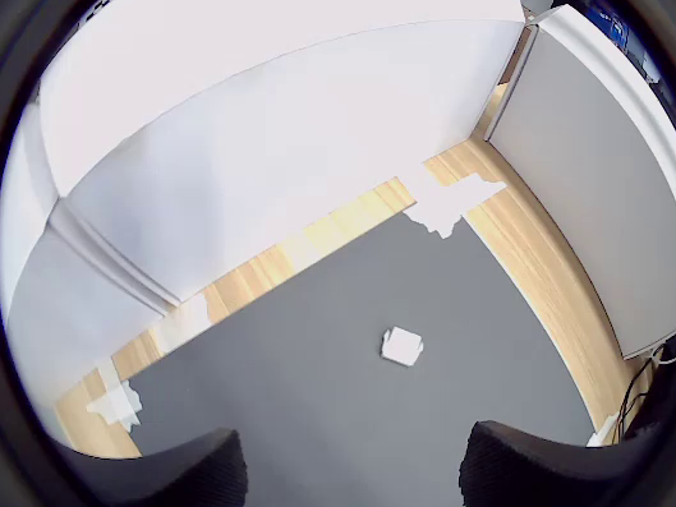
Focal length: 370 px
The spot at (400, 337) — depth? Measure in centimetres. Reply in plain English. From where the picture was taken, the spot at (400, 337) is about 26.4 centimetres away.
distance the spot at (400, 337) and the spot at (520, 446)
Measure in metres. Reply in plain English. A string stretched from the spot at (400, 337) to the spot at (520, 446) would measure 0.212 metres.
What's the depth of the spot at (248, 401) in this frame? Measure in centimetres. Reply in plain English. The camera sees the spot at (248, 401) at a depth of 24.8 centimetres.
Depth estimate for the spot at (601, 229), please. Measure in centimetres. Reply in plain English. The distance from the camera to the spot at (601, 229) is 25.5 centimetres.
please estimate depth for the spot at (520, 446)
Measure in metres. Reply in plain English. From the lens, the spot at (520, 446) is about 0.054 metres away.
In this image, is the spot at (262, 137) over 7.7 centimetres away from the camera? Yes.
